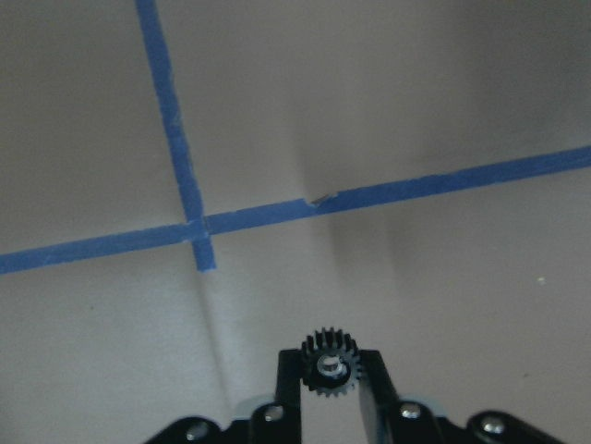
Prompt: What's the z-distance of the small black toothed bearing gear located at (x=330, y=363) from the camera? [inches] Answer in JSON.
Response: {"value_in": 5.8}

Prompt: What's the z-distance of the surface at (x=152, y=410) from the camera? [inches] Answer in JSON.
Response: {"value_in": 9.0}

Prompt: What's the z-distance of the surface at (x=382, y=40) from the camera? [inches] Answer in JSON.
Response: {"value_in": 7.8}

Prompt: What's the z-distance of the surface at (x=301, y=210) from the camera? [inches] Answer in JSON.
Response: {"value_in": 8.3}

Prompt: What's the z-distance of the surface at (x=99, y=247) from the camera? [inches] Answer in JSON.
Response: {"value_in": 8.4}

